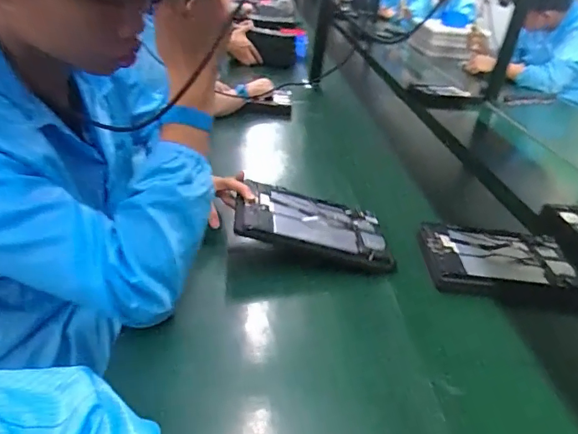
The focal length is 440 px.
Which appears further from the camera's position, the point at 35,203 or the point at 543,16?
the point at 543,16

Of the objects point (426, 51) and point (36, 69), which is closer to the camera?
point (36, 69)

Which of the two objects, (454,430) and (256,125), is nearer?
(454,430)

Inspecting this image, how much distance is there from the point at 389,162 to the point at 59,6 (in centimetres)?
108.3

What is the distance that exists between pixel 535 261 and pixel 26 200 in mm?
714

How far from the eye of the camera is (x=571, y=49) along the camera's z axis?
1.84 metres

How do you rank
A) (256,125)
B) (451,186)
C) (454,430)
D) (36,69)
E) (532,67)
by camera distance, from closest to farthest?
(454,430) → (36,69) → (256,125) → (451,186) → (532,67)

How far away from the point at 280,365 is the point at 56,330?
361 mm

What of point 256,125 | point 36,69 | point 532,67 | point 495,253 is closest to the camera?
point 36,69

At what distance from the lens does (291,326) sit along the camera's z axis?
1.864 ft

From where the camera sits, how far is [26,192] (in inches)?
18.31

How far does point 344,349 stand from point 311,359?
0.04 m

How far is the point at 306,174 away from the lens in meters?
1.28

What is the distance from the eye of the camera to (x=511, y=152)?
1956 millimetres

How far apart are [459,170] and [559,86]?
817 mm

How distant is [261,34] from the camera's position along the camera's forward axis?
5.806 feet

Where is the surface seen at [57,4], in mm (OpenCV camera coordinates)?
(-223, -205, 437)

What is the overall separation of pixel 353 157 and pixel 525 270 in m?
0.75

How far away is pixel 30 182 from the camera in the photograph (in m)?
0.47

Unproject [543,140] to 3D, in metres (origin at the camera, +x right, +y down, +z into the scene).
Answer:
(1.098, -0.329, 1.853)

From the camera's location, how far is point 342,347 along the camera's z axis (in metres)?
0.53

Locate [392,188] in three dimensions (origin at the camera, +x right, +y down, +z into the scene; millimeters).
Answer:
(326, -88, 1375)

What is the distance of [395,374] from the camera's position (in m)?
0.50
